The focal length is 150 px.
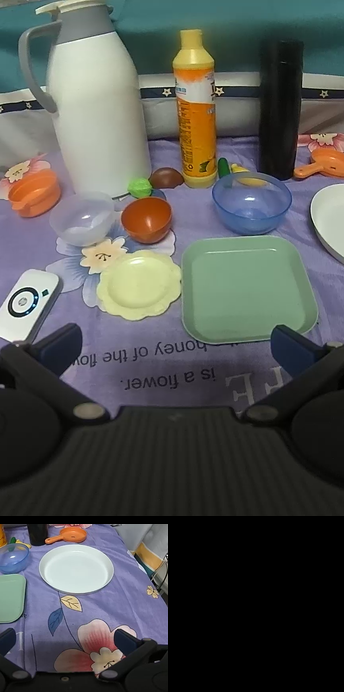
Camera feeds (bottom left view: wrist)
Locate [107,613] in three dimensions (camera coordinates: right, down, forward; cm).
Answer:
(4.8, 1.2, 31.3)

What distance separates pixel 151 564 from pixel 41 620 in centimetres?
43.8

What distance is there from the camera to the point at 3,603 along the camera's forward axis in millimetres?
304

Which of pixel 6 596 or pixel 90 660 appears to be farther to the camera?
pixel 6 596

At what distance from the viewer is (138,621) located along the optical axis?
12.28 inches

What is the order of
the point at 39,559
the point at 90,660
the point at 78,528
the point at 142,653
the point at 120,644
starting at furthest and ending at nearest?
1. the point at 78,528
2. the point at 39,559
3. the point at 90,660
4. the point at 120,644
5. the point at 142,653

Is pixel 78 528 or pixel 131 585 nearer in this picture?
pixel 131 585

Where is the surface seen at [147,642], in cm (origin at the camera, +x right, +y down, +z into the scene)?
(4.0, 2.2, 8.7)

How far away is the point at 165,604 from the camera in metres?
0.351

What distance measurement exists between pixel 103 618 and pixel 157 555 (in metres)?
0.357

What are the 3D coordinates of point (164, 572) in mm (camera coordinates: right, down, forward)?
(298, -120, 487)

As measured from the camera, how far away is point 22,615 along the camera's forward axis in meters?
0.295

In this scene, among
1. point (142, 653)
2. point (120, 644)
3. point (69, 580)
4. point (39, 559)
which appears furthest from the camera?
point (39, 559)

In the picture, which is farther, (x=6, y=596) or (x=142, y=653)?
(x=6, y=596)

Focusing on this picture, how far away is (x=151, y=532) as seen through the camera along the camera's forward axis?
1.618ft

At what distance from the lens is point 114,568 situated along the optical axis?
40.2cm

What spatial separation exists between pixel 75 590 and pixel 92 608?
0.060m

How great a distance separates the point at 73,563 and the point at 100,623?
0.626ft

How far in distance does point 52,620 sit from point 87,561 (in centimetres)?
20.4

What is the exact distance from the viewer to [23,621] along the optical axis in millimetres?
286

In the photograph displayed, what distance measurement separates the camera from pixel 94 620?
302 millimetres

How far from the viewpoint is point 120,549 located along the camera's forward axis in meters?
0.467

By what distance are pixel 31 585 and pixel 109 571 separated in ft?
0.653
